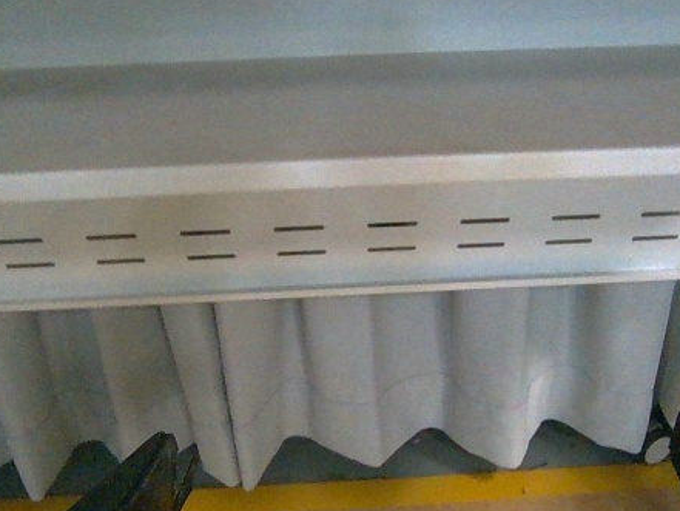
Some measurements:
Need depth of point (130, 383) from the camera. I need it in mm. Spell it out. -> six hundred ninety-seven millimetres
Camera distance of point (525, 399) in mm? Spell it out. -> six hundred ninety millimetres
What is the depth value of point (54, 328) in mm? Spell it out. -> seven hundred twenty-seven millimetres
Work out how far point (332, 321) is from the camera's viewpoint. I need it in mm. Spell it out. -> seven hundred three millimetres
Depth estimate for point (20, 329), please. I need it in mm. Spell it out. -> seven hundred eleven millimetres
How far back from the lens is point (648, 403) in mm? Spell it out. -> six hundred seventy-six millimetres
